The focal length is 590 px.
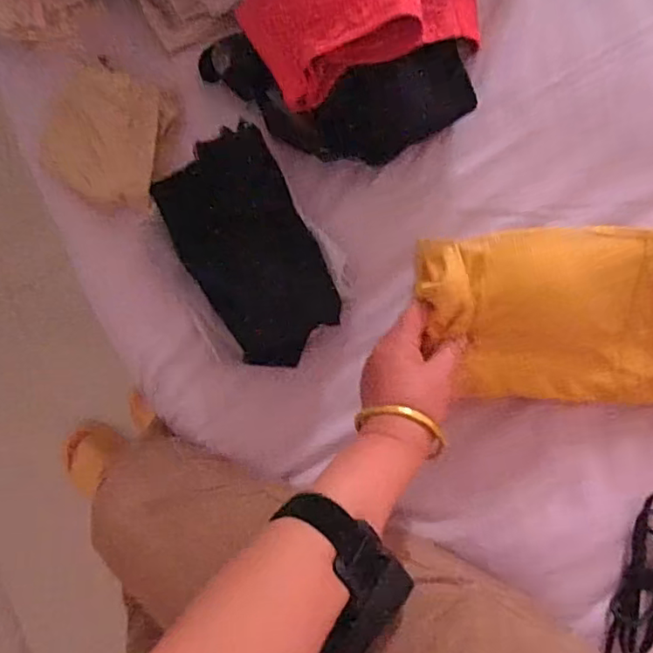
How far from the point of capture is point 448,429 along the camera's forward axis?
0.490 meters

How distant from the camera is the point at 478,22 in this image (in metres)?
0.504

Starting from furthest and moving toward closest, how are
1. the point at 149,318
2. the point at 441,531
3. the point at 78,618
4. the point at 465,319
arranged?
the point at 78,618 > the point at 149,318 > the point at 441,531 > the point at 465,319

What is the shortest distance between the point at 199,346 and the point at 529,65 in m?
0.373

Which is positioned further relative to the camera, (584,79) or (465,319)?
(584,79)

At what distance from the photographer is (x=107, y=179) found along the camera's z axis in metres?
0.523

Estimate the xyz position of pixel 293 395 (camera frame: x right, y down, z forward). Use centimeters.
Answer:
(-2.9, 6.0, 51.0)

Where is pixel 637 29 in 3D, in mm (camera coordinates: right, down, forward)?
(257, -245, 483)

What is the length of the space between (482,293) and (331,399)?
0.164 m

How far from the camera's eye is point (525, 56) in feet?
1.630

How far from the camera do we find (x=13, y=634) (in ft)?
3.344

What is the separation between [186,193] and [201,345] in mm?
133

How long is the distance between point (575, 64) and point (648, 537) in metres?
0.392

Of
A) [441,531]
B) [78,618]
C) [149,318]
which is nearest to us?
[441,531]

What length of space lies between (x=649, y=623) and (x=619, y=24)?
486mm

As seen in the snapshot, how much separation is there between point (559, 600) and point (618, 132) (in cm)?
38.5

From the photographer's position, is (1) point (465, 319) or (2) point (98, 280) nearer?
(1) point (465, 319)

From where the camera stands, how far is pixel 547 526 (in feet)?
1.568

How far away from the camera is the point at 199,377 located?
525mm

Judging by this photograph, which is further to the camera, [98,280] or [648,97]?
[98,280]

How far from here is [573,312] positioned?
1.426 feet

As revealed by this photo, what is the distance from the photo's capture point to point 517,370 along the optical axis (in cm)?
44.8

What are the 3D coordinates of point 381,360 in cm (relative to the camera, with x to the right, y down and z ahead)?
(3.9, 2.4, 41.5)
